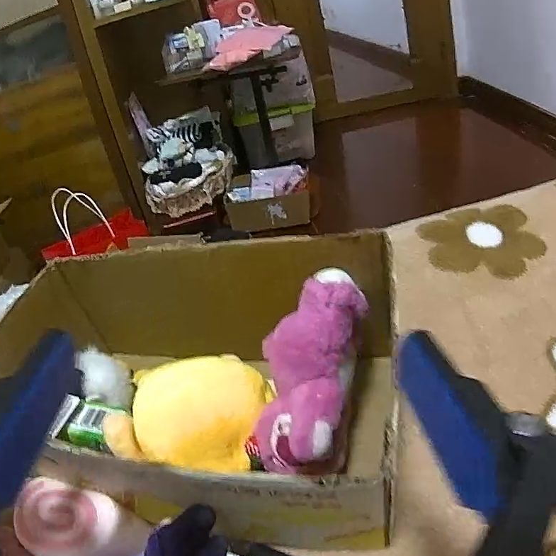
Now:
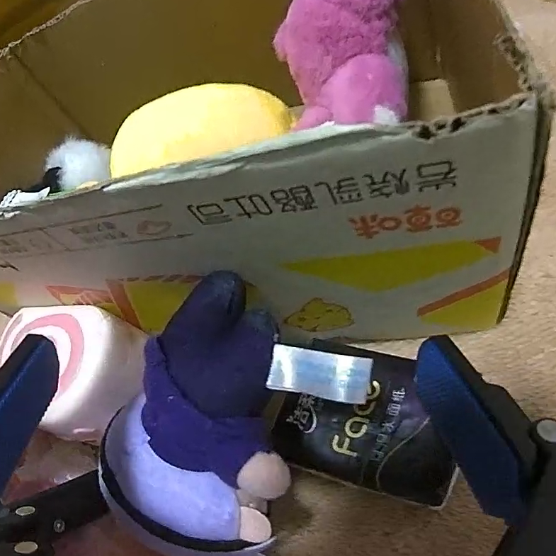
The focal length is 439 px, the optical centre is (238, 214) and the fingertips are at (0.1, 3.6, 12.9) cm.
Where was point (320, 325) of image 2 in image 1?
[259, 535]
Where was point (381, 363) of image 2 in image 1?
out of view
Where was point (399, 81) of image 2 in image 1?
[337, 400]
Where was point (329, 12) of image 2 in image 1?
[301, 345]
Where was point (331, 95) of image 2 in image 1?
[291, 403]
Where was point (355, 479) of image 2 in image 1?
out of view
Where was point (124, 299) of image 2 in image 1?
[130, 496]
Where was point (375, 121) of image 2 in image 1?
[314, 433]
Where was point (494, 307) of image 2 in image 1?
[378, 540]
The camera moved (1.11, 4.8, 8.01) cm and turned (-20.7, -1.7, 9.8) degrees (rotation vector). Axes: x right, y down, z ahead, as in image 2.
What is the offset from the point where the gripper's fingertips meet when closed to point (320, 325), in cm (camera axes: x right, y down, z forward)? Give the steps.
In image 1: (259, 535)
Lens distortion: too large to triangulate
Depth ~ 14.3 cm
Right of the camera ~ 2.8 cm
Down from the camera ~ 3.7 cm
From the fingertips = (right, down, depth) - fingertips = (2.8, 3.7, 14.3) - (0.1, 3.6, 12.9) = (2.7, 0.1, 1.4) cm
Would the fingertips close on that exact spot? maybe
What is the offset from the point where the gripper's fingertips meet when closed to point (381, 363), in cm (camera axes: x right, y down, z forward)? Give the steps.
In image 1: out of view, so can't triangulate
Depth ~ 13.4 cm
Right of the camera ~ 4.7 cm
Down from the camera ~ 4.9 cm
From the fingertips = (right, down, depth) - fingertips = (4.7, 4.9, 13.4) - (0.1, 3.6, 12.9) = (4.6, 1.3, 0.5) cm
Would the fingertips close on that exact spot? maybe
